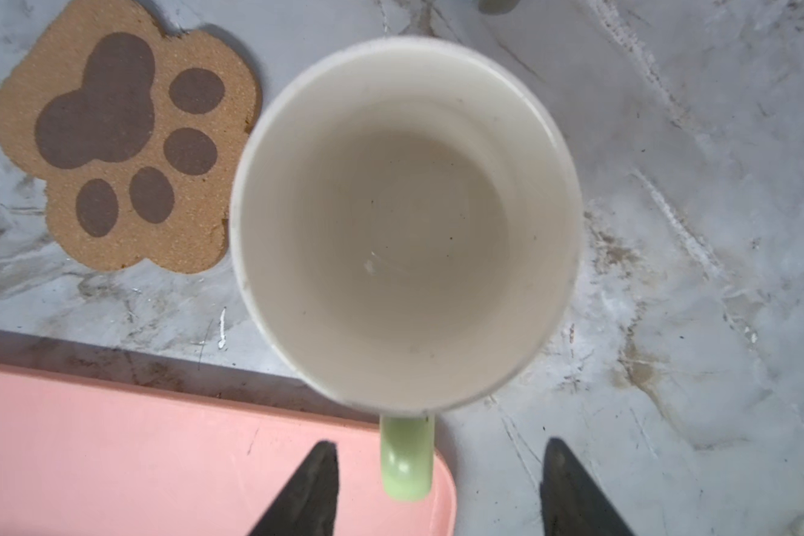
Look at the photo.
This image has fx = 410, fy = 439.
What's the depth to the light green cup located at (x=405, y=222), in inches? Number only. 7.6
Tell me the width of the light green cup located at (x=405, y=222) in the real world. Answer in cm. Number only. 8.1
